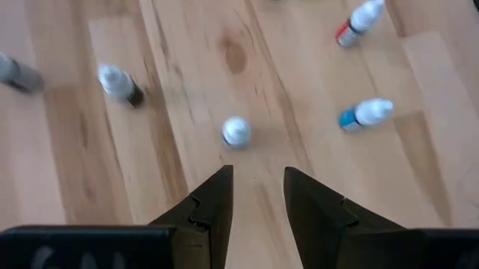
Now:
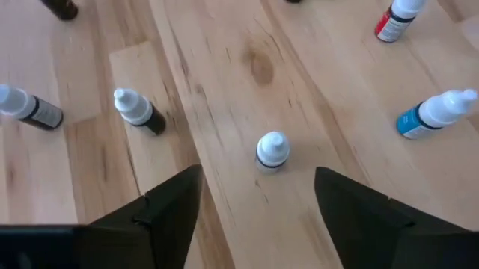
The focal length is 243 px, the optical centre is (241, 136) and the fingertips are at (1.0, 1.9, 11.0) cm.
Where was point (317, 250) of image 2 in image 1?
[264, 215]
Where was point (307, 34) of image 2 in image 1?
[279, 31]
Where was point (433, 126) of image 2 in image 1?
[363, 124]
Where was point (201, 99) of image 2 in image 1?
[178, 79]
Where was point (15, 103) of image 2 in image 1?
out of view
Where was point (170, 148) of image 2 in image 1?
[146, 120]
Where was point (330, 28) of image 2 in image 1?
[300, 28]
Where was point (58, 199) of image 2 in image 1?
[38, 160]
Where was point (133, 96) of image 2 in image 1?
[118, 74]
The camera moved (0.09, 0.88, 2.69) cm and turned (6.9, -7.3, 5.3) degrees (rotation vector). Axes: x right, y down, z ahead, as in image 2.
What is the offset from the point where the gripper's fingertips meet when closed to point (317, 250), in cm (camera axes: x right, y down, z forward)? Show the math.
Same point in image 1: (264, 215)
Lens distortion: small, but the shift is too small to rely on once the turn is undone
Depth: about 14.4 cm
Right of the camera = (x - centre x) * depth / focal length = (317 - 241) * 14.4 / 243 = 4.5 cm
Down from the camera = (y - centre y) * depth / focal length = (250 - 136) * 14.4 / 243 = 6.8 cm
Offset = (right, down, depth) - fingertips = (4.5, 6.8, 14.4) - (1.0, 1.9, 11.0) = (3.5, 4.9, 3.4) cm
Would the fingertips close on that exact spot? no
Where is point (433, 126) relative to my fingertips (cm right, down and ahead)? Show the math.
Same point in image 1: (363, 124)
Lens distortion: small
Without the rotation = (363, 124) rotated by (-6.9, 7.3, -5.3) degrees = (404, 140)
Parallax in x = 404 - 433 = -29 px
Pixels from centre = 404 - 241 = 163 px
Depth = (focal length * move right - pixels from centre * move ahead) / parallax = (243 * 0.09 - 163 * 2.69) / (-29) = (21.87 - 438.47) / (-29) = -416.6 / (-29) = 14.4 cm
Right of the camera: about 11.6 cm
Down from the camera: about -0.6 cm
Offset = (right, down, depth) - fingertips = (11.6, -0.6, 14.4) - (1.0, 1.9, 11.0) = (10.6, -2.5, 3.4) cm
Would the fingertips close on that exact spot? no
